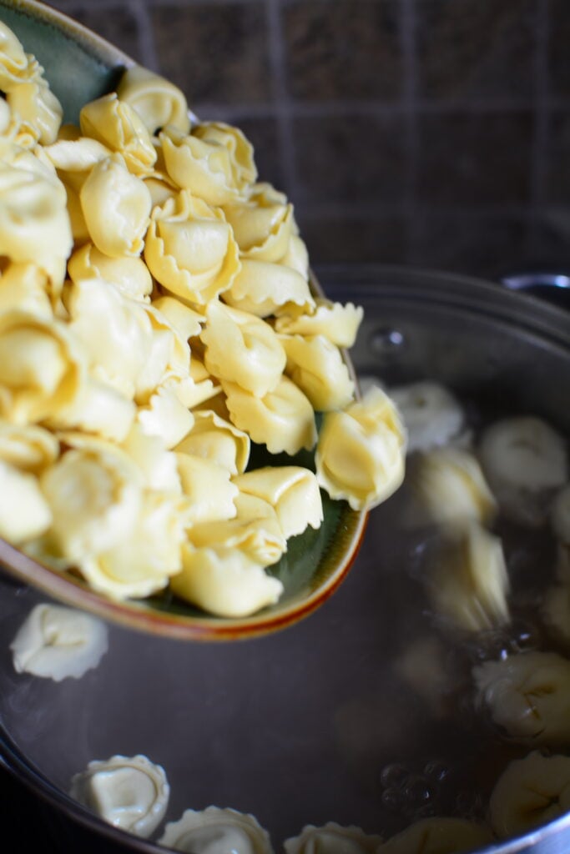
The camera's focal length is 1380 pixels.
[request] longest dimension the tortellini at (362,451)
Round it.
[reply] 0.03 metres
[request] Before I do anything, I need to know how wide the pasta at (123,792) is.
[A] 0.01 metres [B] 0.03 metres
[reply] B
[request] Could you estimate how far the tortellini at (362,451) is from the camera?
[A] 0.37 metres [B] 0.74 metres
[reply] A
[request] From the camera, how far is the pasta at (123,792)?
[A] 0.37 metres [B] 0.18 metres [C] 0.26 metres [D] 0.12 metres
[reply] A
[request] Is the tortellini at (362,451) small enough across to fit a 0.04 metres opening?
[A] No [B] Yes
[reply] B
[request] Can you estimate how far the pasta at (123,792) is from the tortellini at (362,451)?
[A] 0.11 metres [B] 0.07 metres [C] 0.04 metres [D] 0.02 metres
[reply] A
